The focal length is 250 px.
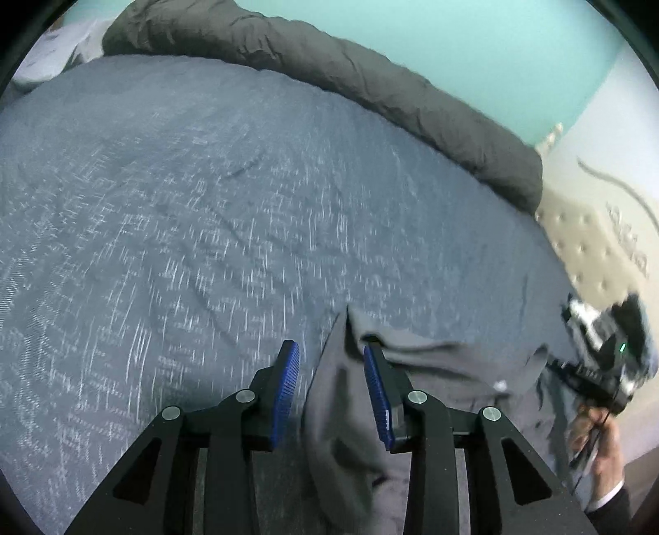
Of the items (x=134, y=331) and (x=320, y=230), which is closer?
(x=134, y=331)

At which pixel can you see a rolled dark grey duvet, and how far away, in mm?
(371, 82), 553 mm

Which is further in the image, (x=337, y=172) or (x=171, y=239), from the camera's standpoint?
(x=337, y=172)

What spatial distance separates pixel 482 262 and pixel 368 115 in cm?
48.9

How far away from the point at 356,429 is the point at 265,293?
0.104 metres

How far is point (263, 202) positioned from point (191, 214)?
2.60 inches

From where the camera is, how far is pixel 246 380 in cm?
12.6

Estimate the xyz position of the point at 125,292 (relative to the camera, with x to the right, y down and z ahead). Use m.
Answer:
(-0.120, 0.007, 0.113)

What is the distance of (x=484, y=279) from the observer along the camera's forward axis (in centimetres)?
34.4

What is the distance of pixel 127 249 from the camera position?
0.126 metres

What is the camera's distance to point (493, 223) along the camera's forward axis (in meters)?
0.578

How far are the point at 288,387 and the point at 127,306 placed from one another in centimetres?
10.4

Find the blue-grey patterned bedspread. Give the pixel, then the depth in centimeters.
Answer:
(206,214), 17.3 centimeters

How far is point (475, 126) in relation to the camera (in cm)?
71.3

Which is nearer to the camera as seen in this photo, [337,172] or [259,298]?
[259,298]

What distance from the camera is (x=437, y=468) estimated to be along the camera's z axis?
0.045 metres

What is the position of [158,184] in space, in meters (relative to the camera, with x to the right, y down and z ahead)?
(-0.143, -0.080, 0.165)

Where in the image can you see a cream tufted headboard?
[593,247]

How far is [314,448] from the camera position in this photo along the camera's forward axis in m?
0.121

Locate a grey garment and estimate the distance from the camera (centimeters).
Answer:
(433, 366), 17.9 centimeters

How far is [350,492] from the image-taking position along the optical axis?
109 millimetres
